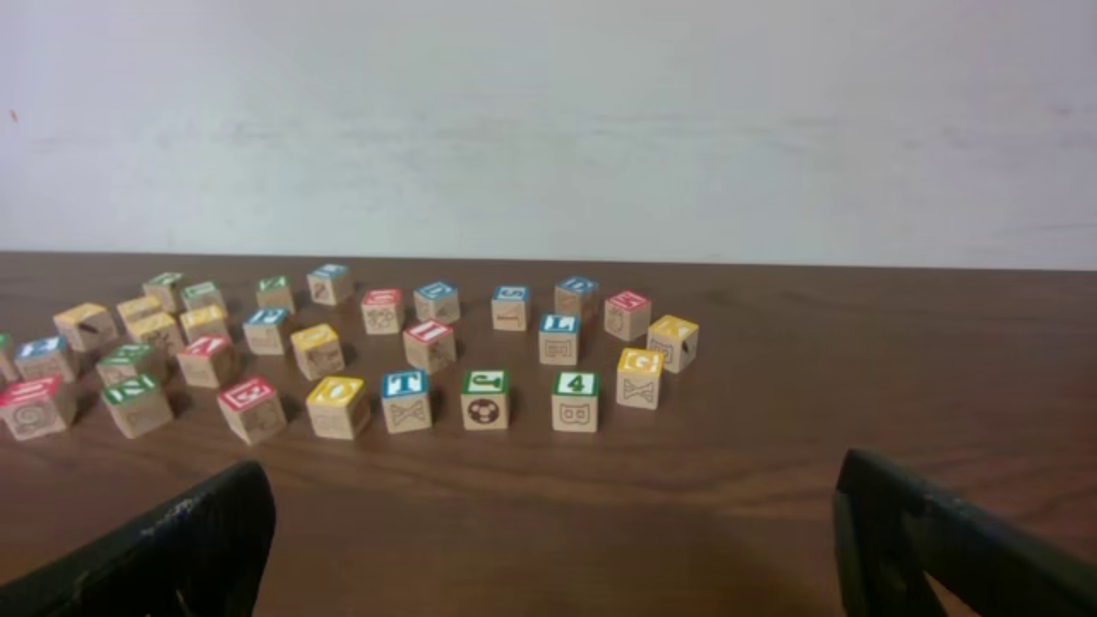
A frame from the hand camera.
> Is the cube @ x=672, y=333 too wide to go between the gripper's fingers at their full opening of 9 centimetres?
No
> So in this shot, is the wooden block @ x=36, y=401 right or left of the cube @ x=672, y=333?
Left
